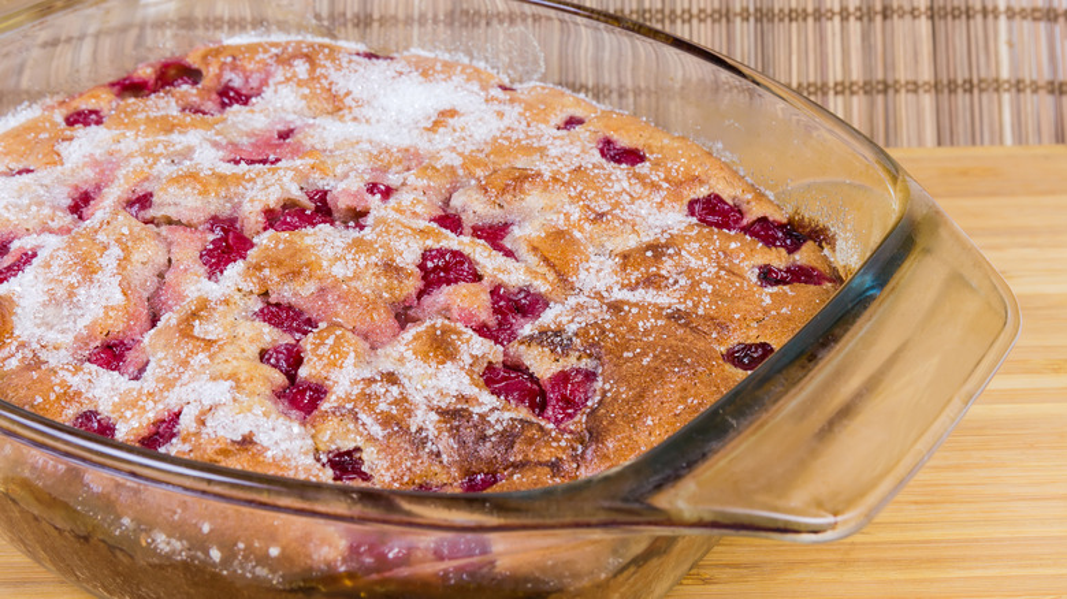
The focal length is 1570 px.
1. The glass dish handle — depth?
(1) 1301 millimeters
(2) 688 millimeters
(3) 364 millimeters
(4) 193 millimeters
3
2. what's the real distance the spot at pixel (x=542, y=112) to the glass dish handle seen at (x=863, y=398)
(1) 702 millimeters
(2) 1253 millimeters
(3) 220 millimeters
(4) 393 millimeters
3
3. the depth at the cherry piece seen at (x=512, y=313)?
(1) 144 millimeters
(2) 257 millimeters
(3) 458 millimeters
3
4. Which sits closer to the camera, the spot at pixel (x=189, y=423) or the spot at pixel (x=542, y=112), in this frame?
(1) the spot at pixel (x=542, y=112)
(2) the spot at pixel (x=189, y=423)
2
